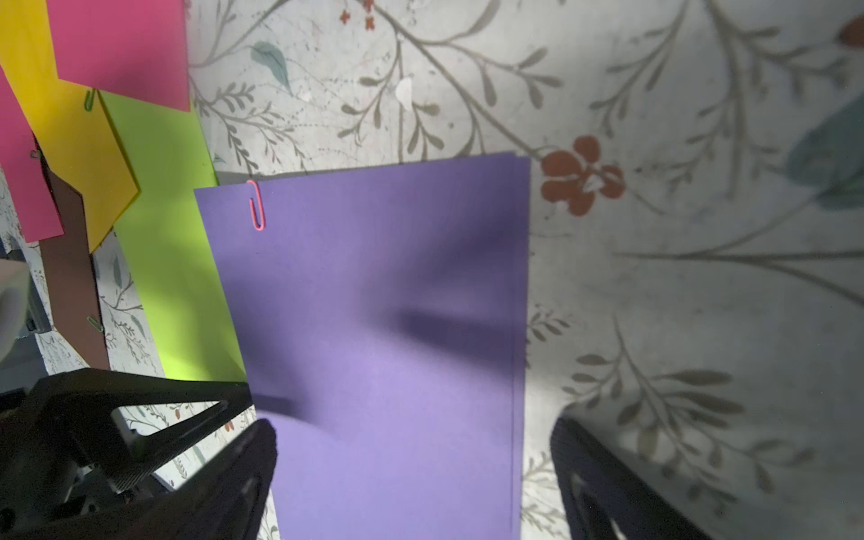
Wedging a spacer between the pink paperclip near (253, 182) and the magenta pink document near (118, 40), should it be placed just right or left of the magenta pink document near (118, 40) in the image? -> right
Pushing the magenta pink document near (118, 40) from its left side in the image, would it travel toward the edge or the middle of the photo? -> the middle
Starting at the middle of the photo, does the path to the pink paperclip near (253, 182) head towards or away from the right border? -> away from
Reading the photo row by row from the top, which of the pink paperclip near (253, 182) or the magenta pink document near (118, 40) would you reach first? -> the magenta pink document
